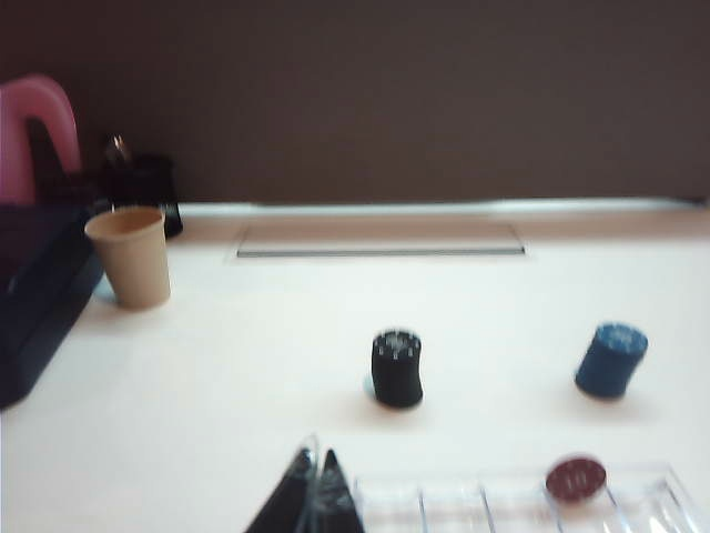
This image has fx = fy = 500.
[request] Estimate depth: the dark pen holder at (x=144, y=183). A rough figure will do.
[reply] ~65 centimeters
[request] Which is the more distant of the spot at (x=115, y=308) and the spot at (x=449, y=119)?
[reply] the spot at (x=449, y=119)
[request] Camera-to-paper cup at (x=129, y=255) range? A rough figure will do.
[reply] ~49 centimeters
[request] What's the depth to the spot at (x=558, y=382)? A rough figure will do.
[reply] ~43 centimeters
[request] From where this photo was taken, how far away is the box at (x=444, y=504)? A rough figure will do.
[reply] ~33 centimeters
